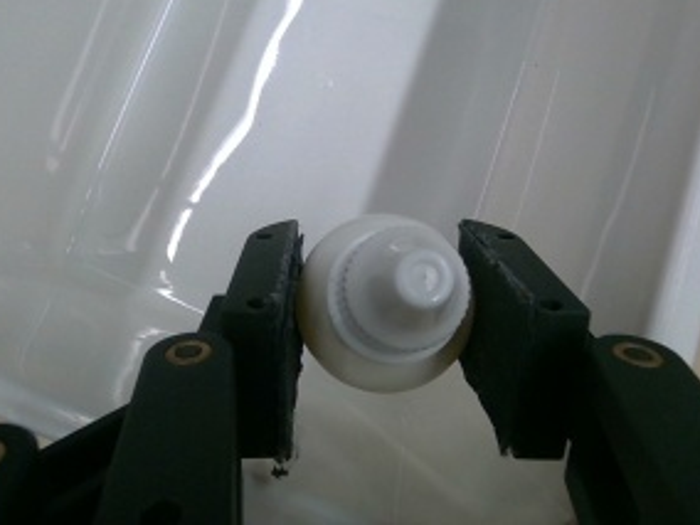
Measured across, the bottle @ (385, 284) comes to 0.028 meters.
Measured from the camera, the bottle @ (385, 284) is 0.079 meters away.
